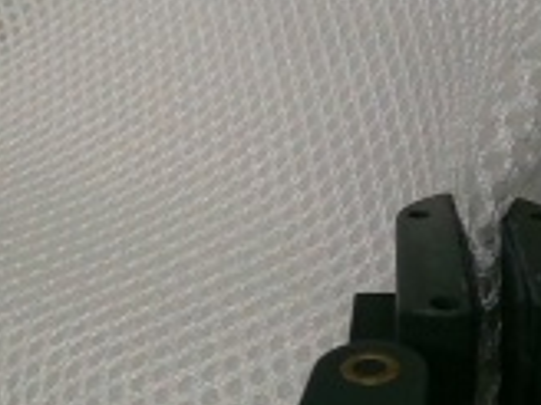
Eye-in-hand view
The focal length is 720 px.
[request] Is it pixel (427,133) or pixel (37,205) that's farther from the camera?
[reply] pixel (37,205)
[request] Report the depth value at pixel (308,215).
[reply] 0.138 m
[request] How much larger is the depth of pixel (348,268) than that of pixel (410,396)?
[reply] 0.060 m
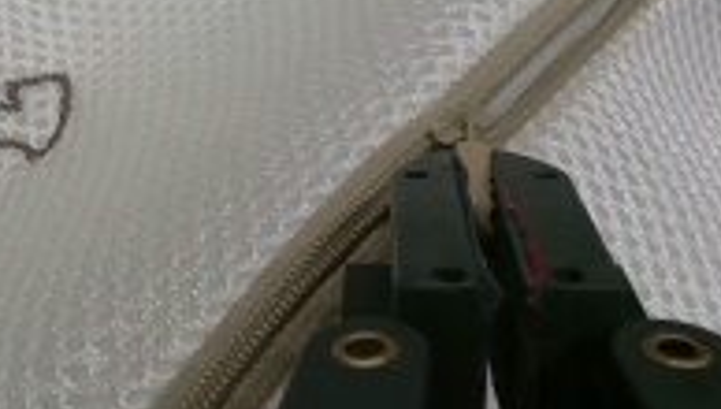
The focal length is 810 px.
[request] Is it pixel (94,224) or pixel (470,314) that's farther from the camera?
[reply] pixel (94,224)
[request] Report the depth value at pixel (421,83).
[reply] 0.130 m
